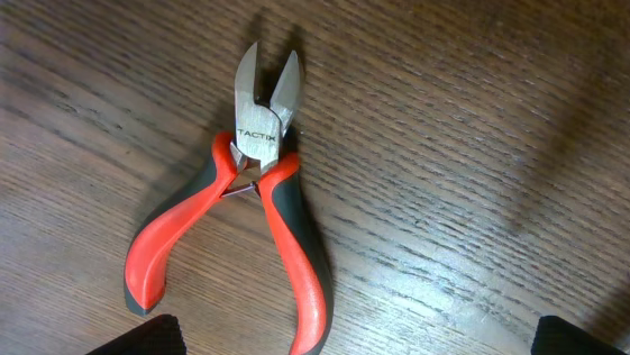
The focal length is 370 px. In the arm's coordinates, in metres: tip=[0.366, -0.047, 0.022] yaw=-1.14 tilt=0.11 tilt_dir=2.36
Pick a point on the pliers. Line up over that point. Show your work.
Pliers: pixel (263, 121)
Where the gripper would land: (365, 260)
Error right in the image: about -0.027 m
Error up in the image: about 0.049 m
Image right, in the arm's axes = (cos(yaw), sin(yaw)) = (cos(-1.14), sin(-1.14)) = (0.418, -0.909)
Image up, in the arm's axes = (-sin(yaw), cos(yaw)) = (0.909, 0.418)
Move = error right * image right + error up * image up = -0.027 * (0.418, -0.909) + 0.049 * (0.909, 0.418) = (0.033, 0.045) m
Target = tip + move = (0.366, -0.047) + (0.033, 0.045) = (0.399, -0.002) m
Length of the move = sqrt(0.033^2 + 0.045^2) = 0.056 m
Lined up to begin with (within 0.02 m)? 0.056 >= 0.02, so no
